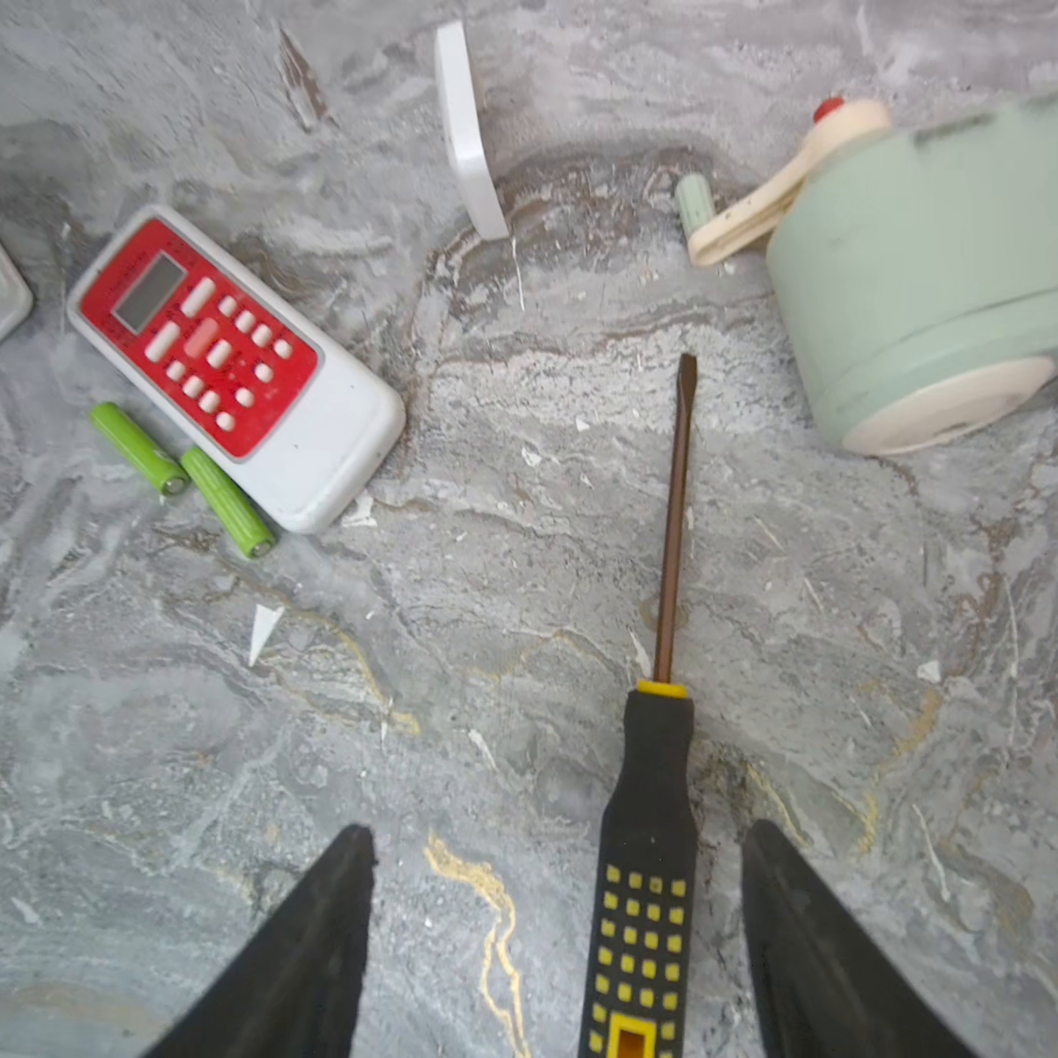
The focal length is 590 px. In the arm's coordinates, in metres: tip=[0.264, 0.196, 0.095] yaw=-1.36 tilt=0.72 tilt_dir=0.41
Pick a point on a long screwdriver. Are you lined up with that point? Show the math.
Long screwdriver: at (646, 846)
Spot straight below the gripper: (597, 772)
Error right in the picture: about 0.015 m
Error up in the picture: about -0.013 m
Picture right, in the arm's axes = (cos(yaw), sin(yaw)) = (cos(-1.36), sin(-1.36)) = (0.209, -0.978)
Picture up, in the arm's axes = (-sin(yaw), cos(yaw)) = (0.978, 0.209)
Move = error right * picture right + error up * picture up = 0.015 * (0.209, -0.978) + (-0.013) * (0.978, 0.209) = (-0.010, -0.017) m
Target = tip + move = (0.264, 0.196) + (-0.010, -0.017) = (0.254, 0.179) m
Length of the move = sqrt((-0.010)^2 + (-0.017)^2) = 0.01972 m
Lined up (within 0.02 m)? 0.01972 < 0.02, so yes
